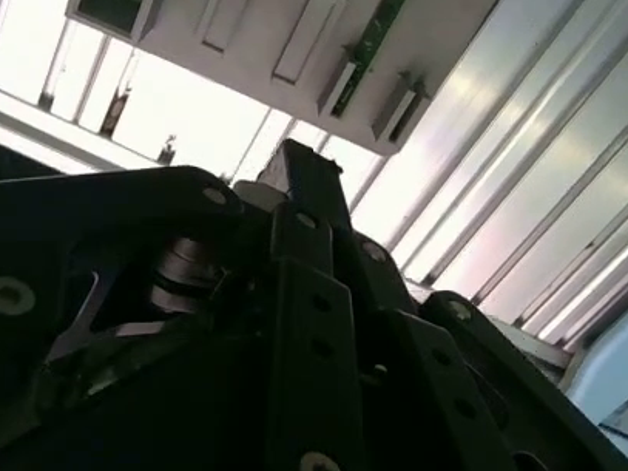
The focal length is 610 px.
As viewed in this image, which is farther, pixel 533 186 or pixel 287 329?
pixel 533 186

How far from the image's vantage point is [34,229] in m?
0.084

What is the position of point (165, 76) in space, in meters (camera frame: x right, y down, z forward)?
(-0.087, -0.093, 0.349)

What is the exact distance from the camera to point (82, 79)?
349 mm

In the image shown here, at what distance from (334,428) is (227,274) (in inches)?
1.91

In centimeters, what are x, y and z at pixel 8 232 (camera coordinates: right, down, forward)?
(-4.2, 0.0, 8.1)

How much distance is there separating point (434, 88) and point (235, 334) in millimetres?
290

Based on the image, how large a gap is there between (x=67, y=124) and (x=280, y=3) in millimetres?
151

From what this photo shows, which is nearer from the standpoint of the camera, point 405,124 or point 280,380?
point 280,380

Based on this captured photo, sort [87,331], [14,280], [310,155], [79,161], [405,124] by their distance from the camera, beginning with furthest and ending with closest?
[79,161]
[405,124]
[310,155]
[87,331]
[14,280]

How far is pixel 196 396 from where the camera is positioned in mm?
77

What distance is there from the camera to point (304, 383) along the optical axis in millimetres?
79

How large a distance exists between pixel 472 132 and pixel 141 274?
30.3 centimetres

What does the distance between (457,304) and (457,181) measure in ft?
0.904

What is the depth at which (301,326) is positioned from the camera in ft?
0.291

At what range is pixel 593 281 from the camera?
0.440 meters

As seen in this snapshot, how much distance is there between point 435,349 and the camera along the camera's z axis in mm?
102

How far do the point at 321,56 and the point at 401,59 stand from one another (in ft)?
0.148

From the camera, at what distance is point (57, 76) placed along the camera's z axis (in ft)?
1.142

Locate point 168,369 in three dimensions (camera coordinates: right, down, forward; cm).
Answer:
(-1.9, 1.8, 7.9)

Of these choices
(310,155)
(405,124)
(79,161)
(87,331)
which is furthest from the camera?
(79,161)

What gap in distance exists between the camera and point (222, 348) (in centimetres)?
8.8

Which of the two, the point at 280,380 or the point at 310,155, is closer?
the point at 280,380
